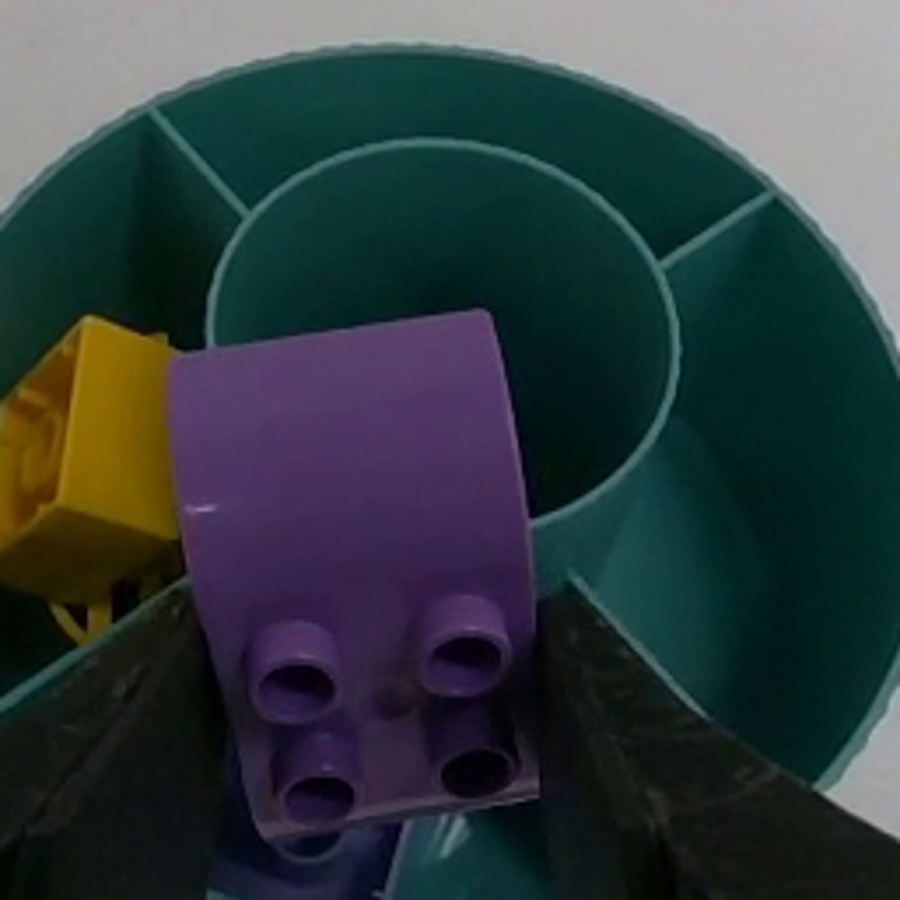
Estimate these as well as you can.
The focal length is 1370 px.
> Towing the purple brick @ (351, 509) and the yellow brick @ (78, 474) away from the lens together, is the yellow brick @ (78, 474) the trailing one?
No
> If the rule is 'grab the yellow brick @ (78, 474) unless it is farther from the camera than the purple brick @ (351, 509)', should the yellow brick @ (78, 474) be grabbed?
No
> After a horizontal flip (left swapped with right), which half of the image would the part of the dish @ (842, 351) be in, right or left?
Left
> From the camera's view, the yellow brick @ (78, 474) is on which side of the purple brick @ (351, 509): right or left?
Left
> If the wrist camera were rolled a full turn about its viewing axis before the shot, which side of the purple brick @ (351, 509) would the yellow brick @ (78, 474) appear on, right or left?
Left
